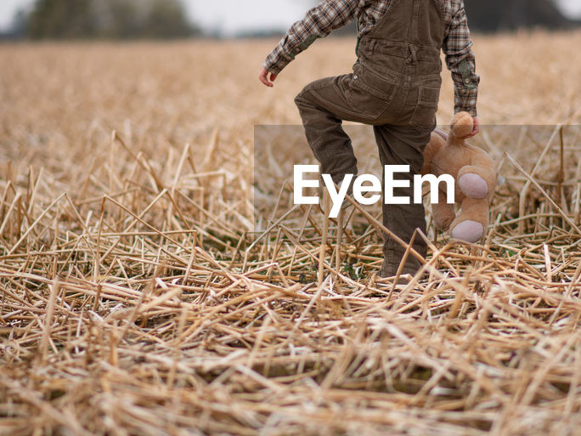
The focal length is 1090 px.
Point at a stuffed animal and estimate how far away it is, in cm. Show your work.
Position in the image: (465, 177)
Endpoints: (456, 114), (470, 243)
Span in the image = √((470 - 456)² + (243 - 114)²) = 130 px
Actual span ≈ 32.4 cm
Distance = focal length × actual span / span in the image = 1090 × 32.4 / 130 = 271.7 cm
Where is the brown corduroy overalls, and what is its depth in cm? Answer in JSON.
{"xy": [386, 99], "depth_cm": 253.9}
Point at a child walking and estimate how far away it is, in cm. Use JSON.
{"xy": [386, 56], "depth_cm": 252.8}
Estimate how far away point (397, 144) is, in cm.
266.2
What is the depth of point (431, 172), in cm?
277.7
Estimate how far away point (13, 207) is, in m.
2.926
